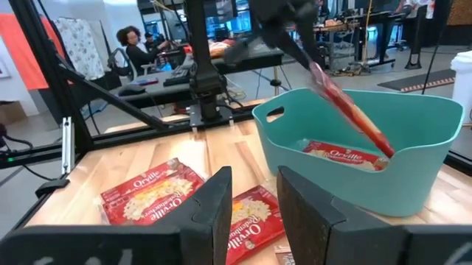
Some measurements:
the move, not forward, that aims the claw at the tub seen at (413,183) (metres)?

right: 0.195 m, down: 0.093 m

What forward distance along the approach axis separates the fingertips from the tub seen at (413,183) (metres)?

0.139 m

